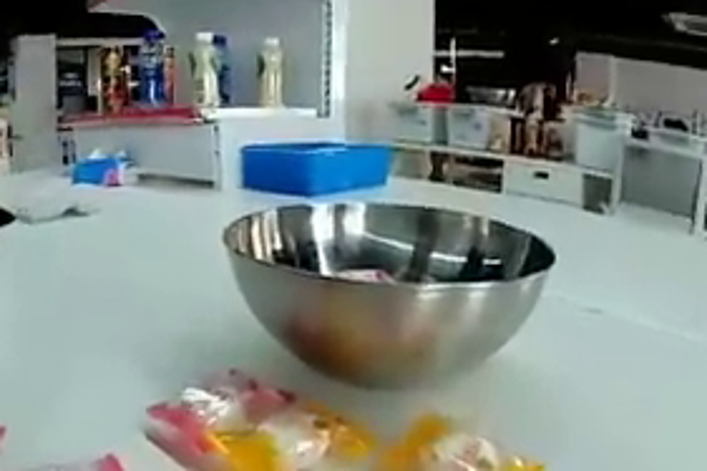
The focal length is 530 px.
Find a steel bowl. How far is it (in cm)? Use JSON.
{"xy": [388, 285], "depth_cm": 22.8}
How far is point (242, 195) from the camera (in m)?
0.999
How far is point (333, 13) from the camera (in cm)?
114.2
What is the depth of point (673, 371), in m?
0.326
